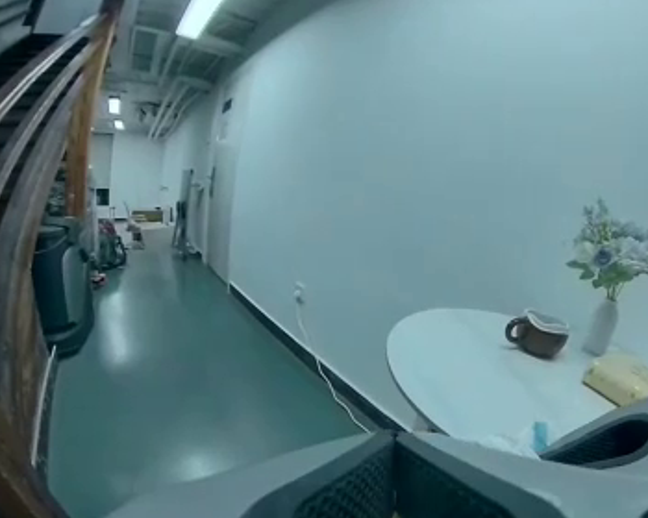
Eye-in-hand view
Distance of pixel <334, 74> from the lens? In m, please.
about 1.382 meters
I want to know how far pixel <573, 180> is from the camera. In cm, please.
about 54.2 centimeters
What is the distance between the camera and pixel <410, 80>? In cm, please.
about 98.7 centimeters
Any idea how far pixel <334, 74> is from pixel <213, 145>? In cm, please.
about 216.0 centimeters
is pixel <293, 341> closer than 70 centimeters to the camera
no
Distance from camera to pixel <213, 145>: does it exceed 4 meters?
no
